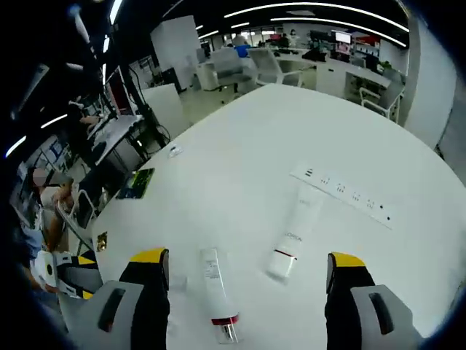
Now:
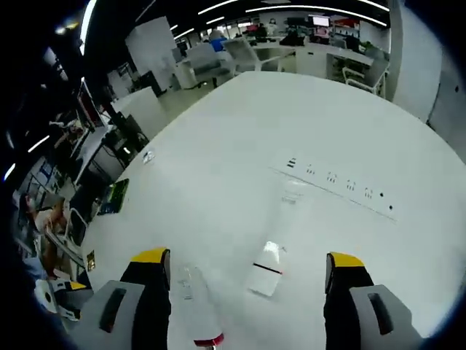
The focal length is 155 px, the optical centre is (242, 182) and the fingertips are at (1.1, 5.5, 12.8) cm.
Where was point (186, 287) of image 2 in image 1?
[213, 267]
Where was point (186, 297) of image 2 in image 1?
[211, 276]
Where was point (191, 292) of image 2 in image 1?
[217, 272]
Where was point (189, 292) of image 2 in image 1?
[215, 271]
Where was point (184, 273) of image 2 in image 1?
[212, 254]
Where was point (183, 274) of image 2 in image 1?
[211, 255]
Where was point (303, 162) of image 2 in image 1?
[319, 173]
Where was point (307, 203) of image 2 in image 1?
[320, 207]
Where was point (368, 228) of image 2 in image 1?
[368, 233]
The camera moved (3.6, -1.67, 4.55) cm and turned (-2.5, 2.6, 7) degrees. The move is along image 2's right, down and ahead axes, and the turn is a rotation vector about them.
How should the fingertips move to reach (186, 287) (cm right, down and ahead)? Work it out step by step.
In image 1: (213, 267)
Lens distortion: too large to triangulate
Depth: about 16.4 cm
Right of the camera: about -7.6 cm
Down from the camera: about 14.2 cm
From the fingertips = (right, down, depth) - fingertips = (-7.6, 14.2, 16.4) - (1.1, 5.5, 12.8) = (-8.7, 8.7, 3.6) cm
Would the fingertips close on that exact spot? no
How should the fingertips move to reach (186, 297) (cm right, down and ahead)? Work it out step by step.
In image 1: (211, 276)
Lens distortion: too large to triangulate
Depth: about 15.4 cm
Right of the camera: about -7.6 cm
Down from the camera: about 15.4 cm
From the fingertips = (right, down, depth) - fingertips = (-7.6, 15.4, 15.4) - (1.1, 5.5, 12.8) = (-8.7, 9.9, 2.6) cm
Would the fingertips close on that exact spot? no
